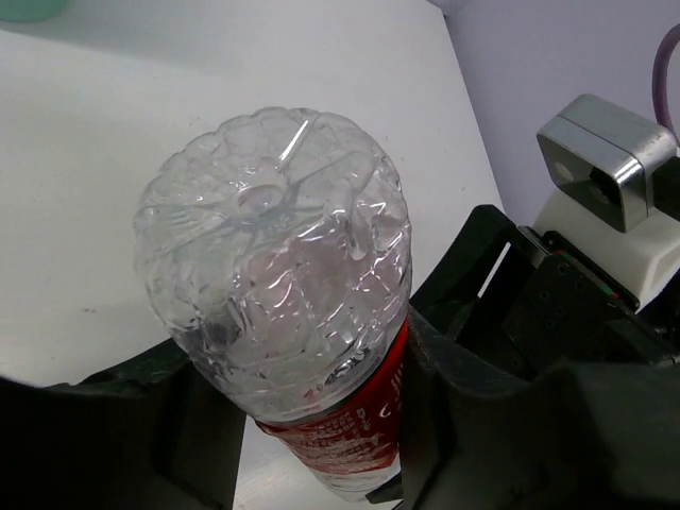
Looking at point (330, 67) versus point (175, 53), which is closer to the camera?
point (175, 53)

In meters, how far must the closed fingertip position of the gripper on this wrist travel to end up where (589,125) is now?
0.119

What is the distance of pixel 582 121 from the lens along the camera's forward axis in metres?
0.156

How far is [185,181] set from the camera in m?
0.091

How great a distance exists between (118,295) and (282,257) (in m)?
0.249

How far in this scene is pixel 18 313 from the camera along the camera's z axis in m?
0.242

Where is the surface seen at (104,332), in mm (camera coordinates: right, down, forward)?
(-154, 48, 270)

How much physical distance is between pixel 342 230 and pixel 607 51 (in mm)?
773

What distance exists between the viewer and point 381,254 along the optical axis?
89 mm

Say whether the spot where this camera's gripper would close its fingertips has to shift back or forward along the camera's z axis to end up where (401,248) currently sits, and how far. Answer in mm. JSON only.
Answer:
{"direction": "back", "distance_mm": 57}

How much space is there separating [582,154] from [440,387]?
4.85 inches

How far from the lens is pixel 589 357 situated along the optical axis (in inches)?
6.28

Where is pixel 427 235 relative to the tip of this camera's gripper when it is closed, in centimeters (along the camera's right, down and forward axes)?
(12.2, -4.8, 40.5)

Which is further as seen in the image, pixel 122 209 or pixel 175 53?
pixel 175 53

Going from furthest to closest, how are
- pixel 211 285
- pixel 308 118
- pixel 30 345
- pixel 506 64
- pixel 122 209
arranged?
pixel 506 64 > pixel 122 209 > pixel 30 345 > pixel 308 118 > pixel 211 285

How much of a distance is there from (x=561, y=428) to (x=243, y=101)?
16.37 inches

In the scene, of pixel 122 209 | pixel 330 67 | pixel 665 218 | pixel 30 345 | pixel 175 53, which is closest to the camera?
pixel 665 218

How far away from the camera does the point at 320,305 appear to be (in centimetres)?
8.2

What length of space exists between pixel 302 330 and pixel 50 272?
0.817 feet

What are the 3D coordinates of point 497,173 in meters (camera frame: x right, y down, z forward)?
(0.300, -0.162, 0.792)

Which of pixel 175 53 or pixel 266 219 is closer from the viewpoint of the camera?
pixel 266 219

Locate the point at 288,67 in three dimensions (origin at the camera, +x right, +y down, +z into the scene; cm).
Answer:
(-5.6, -20.9, 45.4)

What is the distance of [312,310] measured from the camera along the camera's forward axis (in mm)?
81

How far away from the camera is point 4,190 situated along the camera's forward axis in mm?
253

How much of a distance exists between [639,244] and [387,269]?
13.1cm

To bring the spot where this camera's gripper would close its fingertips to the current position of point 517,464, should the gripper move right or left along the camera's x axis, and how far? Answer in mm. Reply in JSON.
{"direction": "right", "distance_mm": 25}

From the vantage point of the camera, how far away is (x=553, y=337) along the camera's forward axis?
0.183 meters
